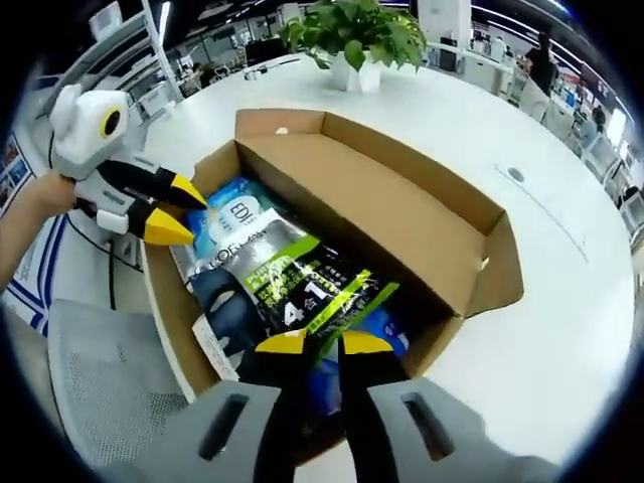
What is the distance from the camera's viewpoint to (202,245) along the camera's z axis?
0.716 feet

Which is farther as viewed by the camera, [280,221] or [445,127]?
[445,127]

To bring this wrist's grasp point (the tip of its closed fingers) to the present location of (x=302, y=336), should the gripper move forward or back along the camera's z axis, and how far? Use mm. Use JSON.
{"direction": "back", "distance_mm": 27}

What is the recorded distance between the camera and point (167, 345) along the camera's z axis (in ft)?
0.612

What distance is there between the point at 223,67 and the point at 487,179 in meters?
5.479

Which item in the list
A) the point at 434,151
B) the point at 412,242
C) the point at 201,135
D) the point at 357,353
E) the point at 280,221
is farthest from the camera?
the point at 201,135

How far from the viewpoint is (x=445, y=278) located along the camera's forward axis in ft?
0.389

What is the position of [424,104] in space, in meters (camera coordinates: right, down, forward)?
(0.253, -0.335, 0.410)

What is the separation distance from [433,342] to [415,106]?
0.513m

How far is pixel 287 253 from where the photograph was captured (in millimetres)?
170

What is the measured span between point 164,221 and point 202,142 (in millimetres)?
426

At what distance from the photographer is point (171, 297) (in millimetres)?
152

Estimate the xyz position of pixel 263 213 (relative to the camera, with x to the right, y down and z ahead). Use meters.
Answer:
(-0.066, -0.026, 0.226)

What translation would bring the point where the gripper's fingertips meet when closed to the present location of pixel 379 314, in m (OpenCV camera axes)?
(0.030, 0.001, 0.017)

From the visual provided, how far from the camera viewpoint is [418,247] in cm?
13.7

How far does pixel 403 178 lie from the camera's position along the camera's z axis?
0.241 metres

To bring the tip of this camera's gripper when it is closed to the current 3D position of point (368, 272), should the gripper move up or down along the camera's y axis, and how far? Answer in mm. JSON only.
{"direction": "up", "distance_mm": 31}

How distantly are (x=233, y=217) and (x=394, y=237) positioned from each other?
178mm

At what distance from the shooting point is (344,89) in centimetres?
48.4

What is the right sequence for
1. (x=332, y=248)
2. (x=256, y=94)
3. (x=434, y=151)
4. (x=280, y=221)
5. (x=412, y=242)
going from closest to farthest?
(x=412, y=242) < (x=332, y=248) < (x=280, y=221) < (x=434, y=151) < (x=256, y=94)

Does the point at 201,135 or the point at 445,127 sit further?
the point at 201,135

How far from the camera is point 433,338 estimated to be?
100mm

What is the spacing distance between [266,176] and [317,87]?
20.31 inches

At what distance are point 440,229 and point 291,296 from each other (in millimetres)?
137

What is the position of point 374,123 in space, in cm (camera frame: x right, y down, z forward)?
(10.2, -22.6, 36.6)

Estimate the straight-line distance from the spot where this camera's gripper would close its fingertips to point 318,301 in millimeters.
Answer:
21

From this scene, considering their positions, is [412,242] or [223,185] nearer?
[412,242]
